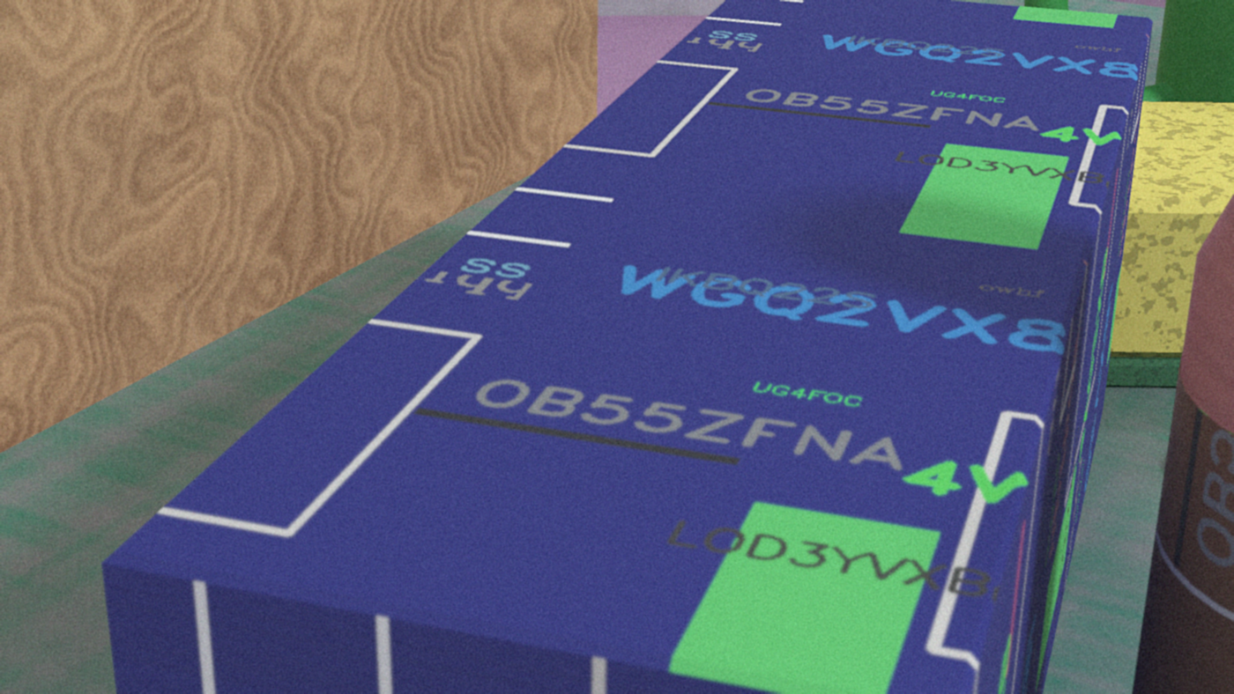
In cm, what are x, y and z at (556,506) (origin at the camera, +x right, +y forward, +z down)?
(-0.5, 16.9, 1.4)

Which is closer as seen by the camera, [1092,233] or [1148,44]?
[1092,233]

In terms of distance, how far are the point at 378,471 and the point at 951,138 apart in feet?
0.39

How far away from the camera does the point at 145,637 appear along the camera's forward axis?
16.3cm

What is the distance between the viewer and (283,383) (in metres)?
0.36

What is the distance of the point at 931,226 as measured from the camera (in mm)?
234

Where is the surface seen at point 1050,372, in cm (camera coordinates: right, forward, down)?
(4.4, 19.6, 0.3)

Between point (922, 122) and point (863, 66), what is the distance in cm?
2.9

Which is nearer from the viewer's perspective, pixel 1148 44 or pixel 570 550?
pixel 570 550

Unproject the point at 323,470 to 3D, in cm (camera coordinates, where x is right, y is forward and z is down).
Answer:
(-2.7, 17.5, 1.1)

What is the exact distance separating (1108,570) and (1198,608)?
110 millimetres

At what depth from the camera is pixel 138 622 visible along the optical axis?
16.3 cm

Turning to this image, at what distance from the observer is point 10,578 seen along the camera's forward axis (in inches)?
11.81

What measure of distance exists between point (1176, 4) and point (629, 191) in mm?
248

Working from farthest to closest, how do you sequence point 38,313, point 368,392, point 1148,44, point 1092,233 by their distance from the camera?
point 38,313
point 1148,44
point 1092,233
point 368,392

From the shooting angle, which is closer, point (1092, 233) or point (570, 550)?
point (570, 550)

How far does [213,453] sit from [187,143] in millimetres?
245

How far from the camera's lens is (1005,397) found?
19.0cm

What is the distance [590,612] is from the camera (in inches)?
6.05

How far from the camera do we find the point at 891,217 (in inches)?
9.31

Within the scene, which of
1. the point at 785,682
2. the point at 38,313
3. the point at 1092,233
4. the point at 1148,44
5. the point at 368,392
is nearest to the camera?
the point at 785,682

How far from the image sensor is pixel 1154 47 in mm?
588

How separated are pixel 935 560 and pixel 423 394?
0.181 ft
